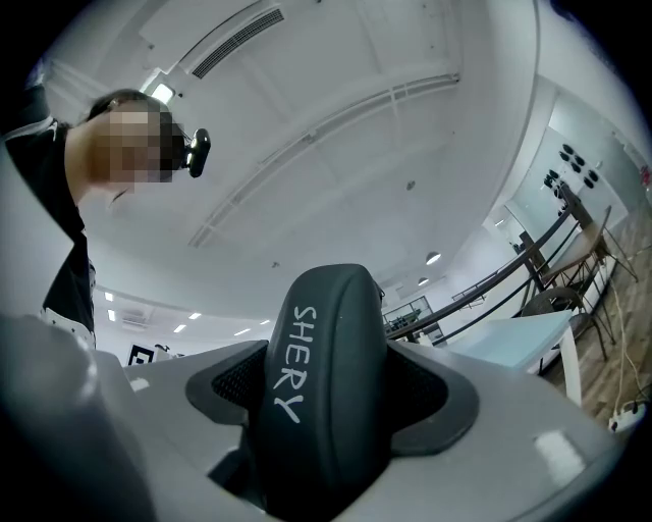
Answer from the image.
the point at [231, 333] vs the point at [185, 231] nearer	the point at [185, 231]
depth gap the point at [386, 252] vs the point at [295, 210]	7.5 ft
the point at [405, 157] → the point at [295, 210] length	8.0 ft
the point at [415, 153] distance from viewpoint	8.0 ft
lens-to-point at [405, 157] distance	8.2 ft
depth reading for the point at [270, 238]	10.5 ft
